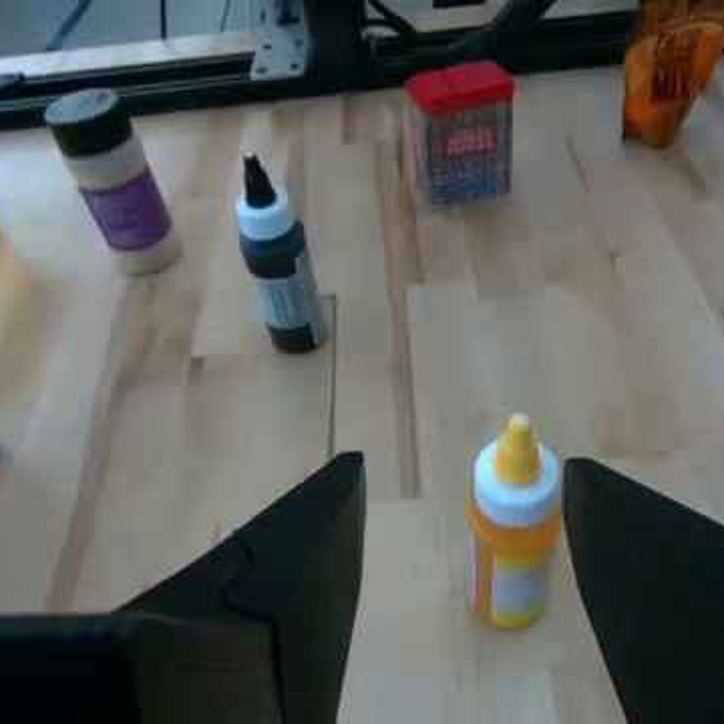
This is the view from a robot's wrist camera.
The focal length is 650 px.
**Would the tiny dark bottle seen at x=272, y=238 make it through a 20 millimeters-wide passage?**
no

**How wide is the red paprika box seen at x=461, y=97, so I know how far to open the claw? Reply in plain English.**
The width across the red paprika box seen at x=461, y=97 works out to 69 millimeters.

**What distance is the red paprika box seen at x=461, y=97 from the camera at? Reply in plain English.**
The red paprika box seen at x=461, y=97 is at a depth of 417 millimeters.

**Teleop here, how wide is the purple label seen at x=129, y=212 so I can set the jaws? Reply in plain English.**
The true width of the purple label seen at x=129, y=212 is 43 millimeters.

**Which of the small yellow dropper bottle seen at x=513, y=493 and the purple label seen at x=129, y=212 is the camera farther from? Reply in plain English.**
Of the pair the small yellow dropper bottle seen at x=513, y=493 and the purple label seen at x=129, y=212, the one farther out is the purple label.

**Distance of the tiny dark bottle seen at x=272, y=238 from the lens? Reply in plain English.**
The tiny dark bottle seen at x=272, y=238 sits 326 millimeters from the camera.

